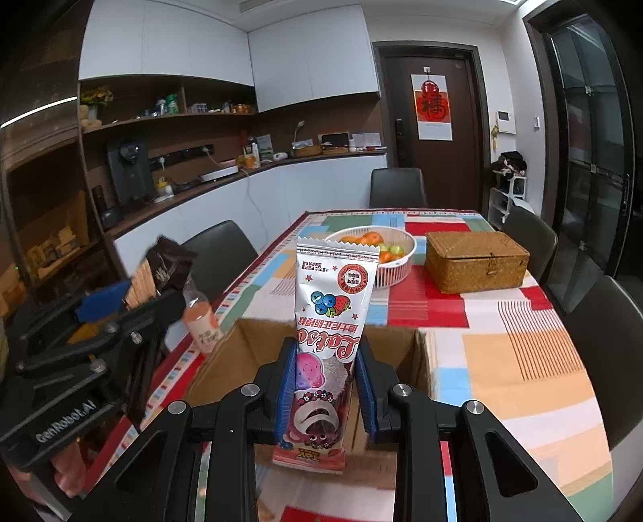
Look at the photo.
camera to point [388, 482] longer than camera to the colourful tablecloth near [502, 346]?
Nope

